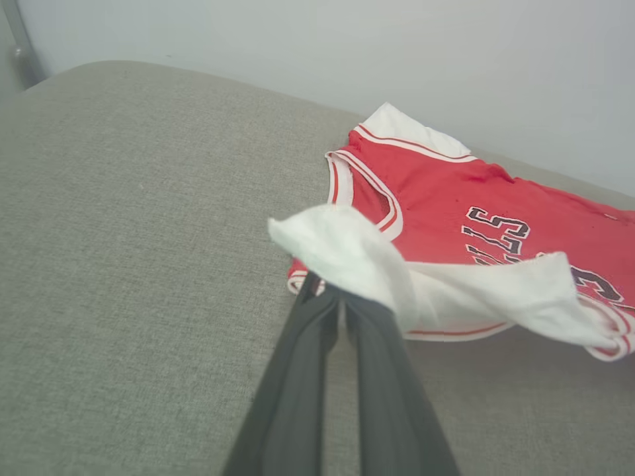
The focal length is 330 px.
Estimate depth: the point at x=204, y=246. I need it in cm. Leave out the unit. 25.3
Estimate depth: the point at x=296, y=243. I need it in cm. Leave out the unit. 8.7
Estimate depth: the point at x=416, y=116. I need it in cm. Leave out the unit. 62.5
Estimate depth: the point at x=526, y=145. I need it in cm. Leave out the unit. 63.0
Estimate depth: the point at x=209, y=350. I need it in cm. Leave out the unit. 20.9
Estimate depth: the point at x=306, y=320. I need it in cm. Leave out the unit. 7.4
